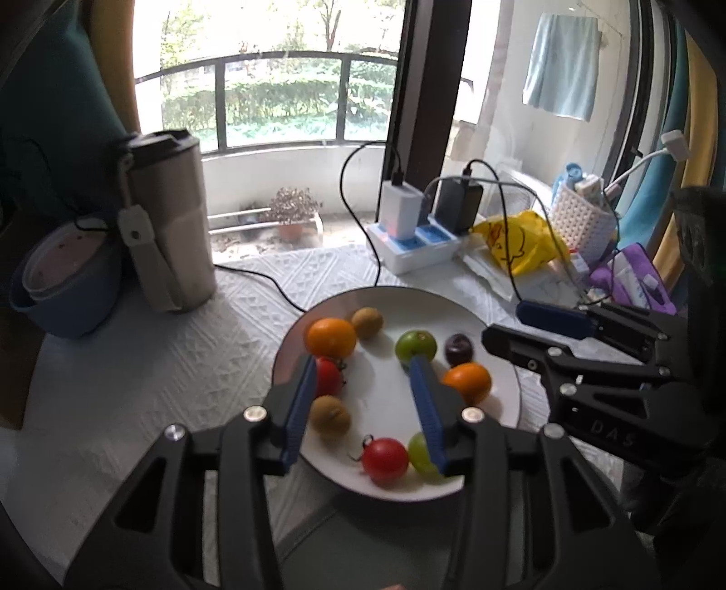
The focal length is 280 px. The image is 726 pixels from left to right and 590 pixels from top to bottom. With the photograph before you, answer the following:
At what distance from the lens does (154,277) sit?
17.7cm

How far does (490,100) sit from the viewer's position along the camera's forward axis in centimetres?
150.5

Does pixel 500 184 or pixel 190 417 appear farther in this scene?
pixel 500 184

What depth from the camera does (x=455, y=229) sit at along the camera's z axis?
32.8 cm

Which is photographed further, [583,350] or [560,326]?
[583,350]

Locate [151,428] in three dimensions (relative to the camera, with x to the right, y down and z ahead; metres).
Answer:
(-0.156, 0.102, 0.145)

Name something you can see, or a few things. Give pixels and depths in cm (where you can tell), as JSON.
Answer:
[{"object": "steel tumbler", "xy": [168, 223], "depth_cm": 17.0}, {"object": "blue bowl", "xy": [64, 291]}, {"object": "towel", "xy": [563, 64]}, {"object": "counter", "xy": [150, 363], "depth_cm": 18.4}, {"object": "plate", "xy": [502, 385], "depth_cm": 18.4}]

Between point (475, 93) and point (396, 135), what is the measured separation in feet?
6.166

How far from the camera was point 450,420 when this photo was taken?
0.076m

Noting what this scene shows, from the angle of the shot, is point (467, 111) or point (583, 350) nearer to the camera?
point (583, 350)

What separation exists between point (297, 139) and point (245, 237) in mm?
718

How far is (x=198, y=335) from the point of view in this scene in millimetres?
218

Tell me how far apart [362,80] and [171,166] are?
1819 mm

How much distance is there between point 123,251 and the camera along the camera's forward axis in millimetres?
209

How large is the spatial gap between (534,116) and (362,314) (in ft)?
7.227

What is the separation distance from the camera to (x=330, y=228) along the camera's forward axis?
5.449 ft

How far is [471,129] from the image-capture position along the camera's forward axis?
1.663 m

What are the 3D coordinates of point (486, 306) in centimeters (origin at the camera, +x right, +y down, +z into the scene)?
(13.6, 1.5, 28.0)
